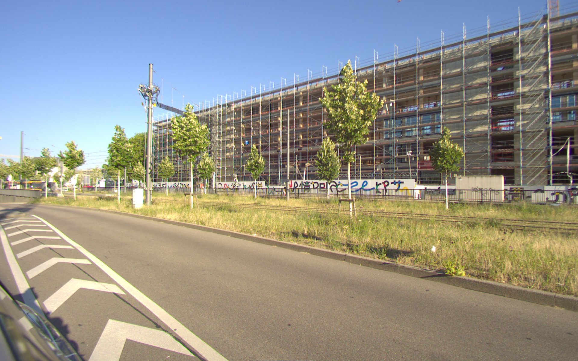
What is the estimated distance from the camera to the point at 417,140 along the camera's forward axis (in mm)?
43261

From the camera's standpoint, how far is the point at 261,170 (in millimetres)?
35327

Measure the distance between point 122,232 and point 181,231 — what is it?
1823 millimetres

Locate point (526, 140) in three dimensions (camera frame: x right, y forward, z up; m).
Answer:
(28.51, 35.40, 4.50)

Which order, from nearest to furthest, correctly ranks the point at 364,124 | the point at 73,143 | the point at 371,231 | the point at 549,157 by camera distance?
1. the point at 371,231
2. the point at 364,124
3. the point at 73,143
4. the point at 549,157

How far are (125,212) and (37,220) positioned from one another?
12.4ft

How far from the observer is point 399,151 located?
43.9 m

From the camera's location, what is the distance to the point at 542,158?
34.4 m

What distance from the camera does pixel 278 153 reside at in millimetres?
59947

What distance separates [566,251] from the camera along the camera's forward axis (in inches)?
264

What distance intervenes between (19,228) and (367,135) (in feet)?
44.0

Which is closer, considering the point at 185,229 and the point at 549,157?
the point at 185,229

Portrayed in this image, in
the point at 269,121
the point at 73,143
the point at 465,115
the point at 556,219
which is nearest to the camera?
the point at 556,219

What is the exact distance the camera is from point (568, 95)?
109ft

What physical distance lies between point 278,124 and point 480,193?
37.5 meters

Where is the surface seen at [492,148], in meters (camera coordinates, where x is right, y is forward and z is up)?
(28.29, 40.77, 4.12)

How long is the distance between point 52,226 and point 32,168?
40.7m

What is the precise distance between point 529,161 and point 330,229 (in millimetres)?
38065

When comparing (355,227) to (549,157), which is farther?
(549,157)

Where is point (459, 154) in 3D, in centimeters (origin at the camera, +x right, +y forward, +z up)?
(1275, 2194, 176)

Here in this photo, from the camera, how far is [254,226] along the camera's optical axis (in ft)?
34.0

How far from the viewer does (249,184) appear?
198 ft

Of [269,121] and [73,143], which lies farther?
[269,121]
